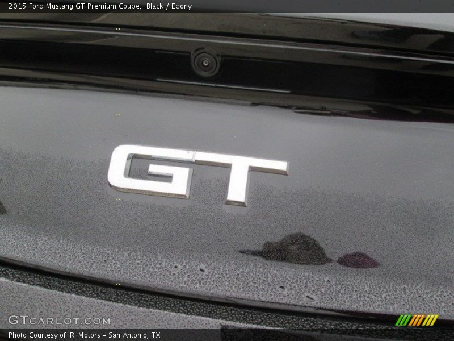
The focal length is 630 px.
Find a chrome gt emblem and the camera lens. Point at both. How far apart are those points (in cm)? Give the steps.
Chrome gt emblem: pixel (185, 173), depth ≈ 48.4 cm
Camera lens: pixel (205, 63), depth ≈ 50.4 cm
Offset across the image ≈ 8.9 cm
Depth offset = 50.4 − 48.4 = 2.0 cm
Distance = √(offset across the image² + depth offset²) = √(8.9² + 2.0²) = 9.1 cm
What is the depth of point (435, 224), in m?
0.463
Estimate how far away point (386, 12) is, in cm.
47.5
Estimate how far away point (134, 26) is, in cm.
50.6
